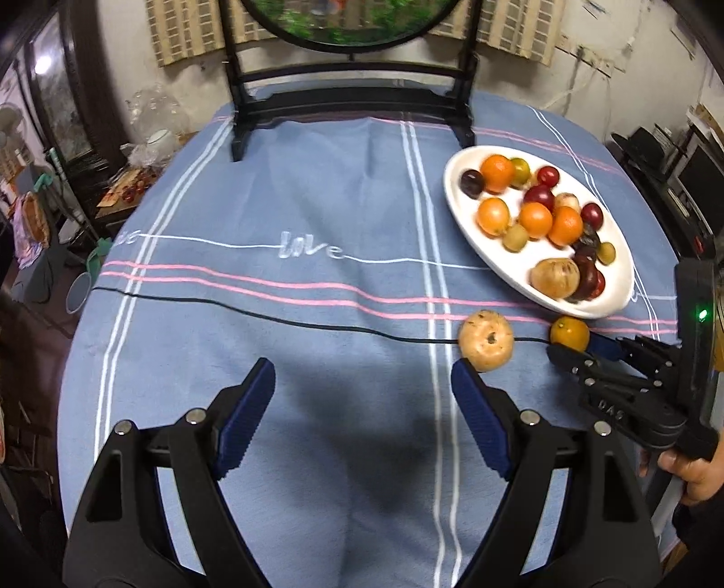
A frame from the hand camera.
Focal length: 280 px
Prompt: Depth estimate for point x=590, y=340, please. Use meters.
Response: Roughly 0.187 m from the viewpoint.

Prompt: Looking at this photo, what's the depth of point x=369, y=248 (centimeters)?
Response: Somewhere near 25.1 cm.

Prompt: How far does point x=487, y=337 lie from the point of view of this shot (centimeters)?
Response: Around 18.5 cm.

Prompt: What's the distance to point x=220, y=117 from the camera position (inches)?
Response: It's roughly 15.8 in from the lens.

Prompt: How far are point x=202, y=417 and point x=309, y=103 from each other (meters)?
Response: They're about 0.429 m apart.

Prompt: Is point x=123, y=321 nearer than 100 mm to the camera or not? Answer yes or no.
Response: no

